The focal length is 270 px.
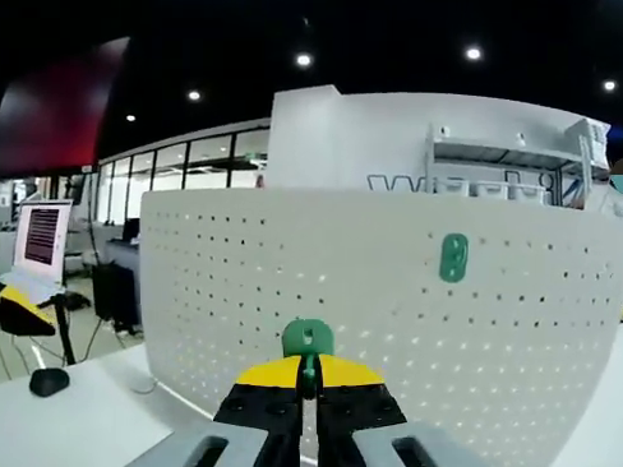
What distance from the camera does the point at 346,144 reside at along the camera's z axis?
106.83 inches

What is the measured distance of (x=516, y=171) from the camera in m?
2.062

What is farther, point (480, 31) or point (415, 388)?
point (480, 31)

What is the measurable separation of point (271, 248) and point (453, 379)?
0.246 m

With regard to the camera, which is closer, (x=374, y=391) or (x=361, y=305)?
(x=374, y=391)

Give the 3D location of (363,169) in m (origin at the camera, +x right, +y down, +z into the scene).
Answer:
(0.525, -0.653, 2.654)

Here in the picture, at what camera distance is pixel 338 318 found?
10.58 inches

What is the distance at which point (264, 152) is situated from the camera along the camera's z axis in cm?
365.0

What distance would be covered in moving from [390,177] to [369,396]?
266.8 centimetres

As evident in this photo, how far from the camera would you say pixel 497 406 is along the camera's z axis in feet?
0.646

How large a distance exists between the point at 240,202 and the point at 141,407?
40.3 centimetres

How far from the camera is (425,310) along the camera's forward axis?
235 mm

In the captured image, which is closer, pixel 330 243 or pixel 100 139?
pixel 330 243

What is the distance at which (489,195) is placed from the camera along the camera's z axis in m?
1.735

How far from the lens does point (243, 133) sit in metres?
3.805

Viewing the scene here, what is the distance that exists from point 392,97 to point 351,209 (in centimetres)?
279.6

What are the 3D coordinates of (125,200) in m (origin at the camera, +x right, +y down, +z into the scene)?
(-3.902, -0.679, 4.679)

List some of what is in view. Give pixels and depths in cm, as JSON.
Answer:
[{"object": "hook", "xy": [308, 338], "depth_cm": 12.6}, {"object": "pegboard", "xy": [382, 311], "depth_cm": 25.1}]
